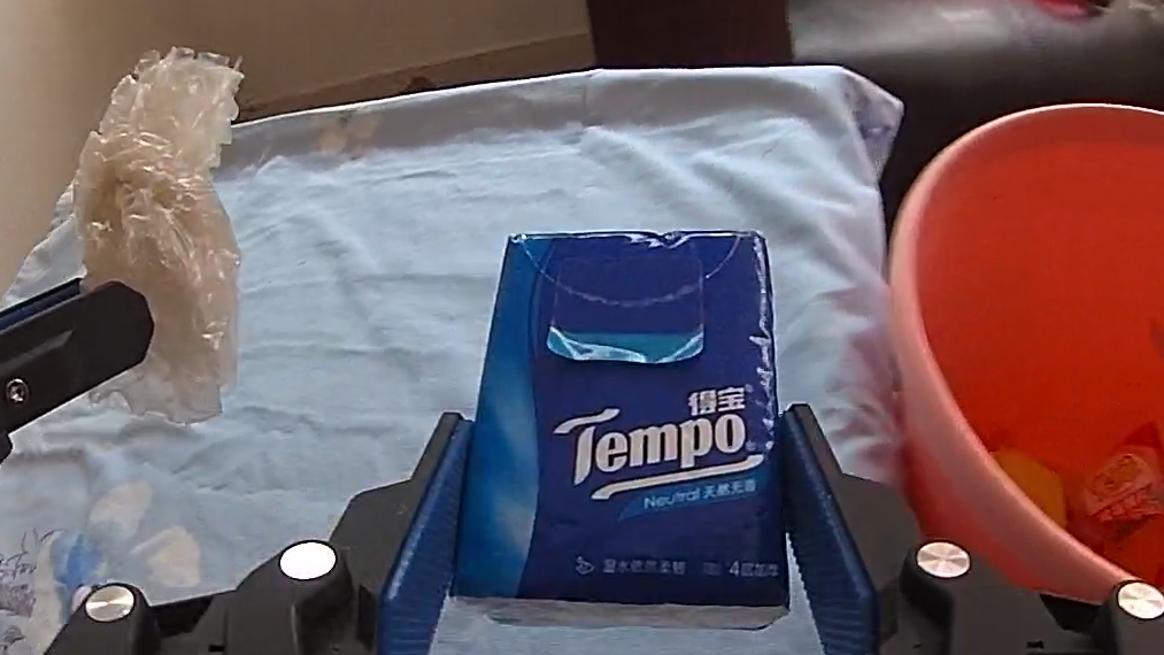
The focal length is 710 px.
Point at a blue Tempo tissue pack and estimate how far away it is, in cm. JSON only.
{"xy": [624, 477], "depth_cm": 10.6}
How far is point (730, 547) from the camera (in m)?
0.099
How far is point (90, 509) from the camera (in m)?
0.221
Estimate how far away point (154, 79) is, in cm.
15.6
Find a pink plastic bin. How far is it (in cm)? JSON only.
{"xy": [1096, 275], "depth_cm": 27.8}
